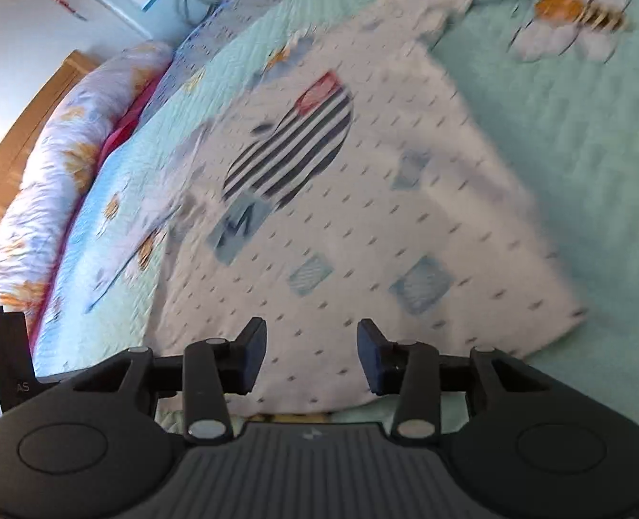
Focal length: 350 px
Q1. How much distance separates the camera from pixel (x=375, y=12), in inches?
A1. From where the picture was taken, pixel (x=375, y=12) is about 13.5 in away.

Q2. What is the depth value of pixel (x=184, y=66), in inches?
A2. Along the camera's viewing axis, pixel (x=184, y=66) is 43.7 in out.

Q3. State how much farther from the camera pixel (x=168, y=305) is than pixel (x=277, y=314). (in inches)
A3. In this image, pixel (x=168, y=305) is behind pixel (x=277, y=314) by roughly 4.4 in.

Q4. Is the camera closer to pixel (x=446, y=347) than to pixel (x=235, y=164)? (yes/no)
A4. Yes.

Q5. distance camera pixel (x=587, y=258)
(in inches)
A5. As far as I can tell, pixel (x=587, y=258) is 5.0 in from the camera.

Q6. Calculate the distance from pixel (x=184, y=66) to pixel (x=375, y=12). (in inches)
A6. The estimated distance from pixel (x=375, y=12) to pixel (x=184, y=66) is 41.1 in.

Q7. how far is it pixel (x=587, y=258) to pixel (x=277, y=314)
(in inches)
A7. The direct distance between pixel (x=587, y=258) and pixel (x=277, y=314) works out to 7.5 in.

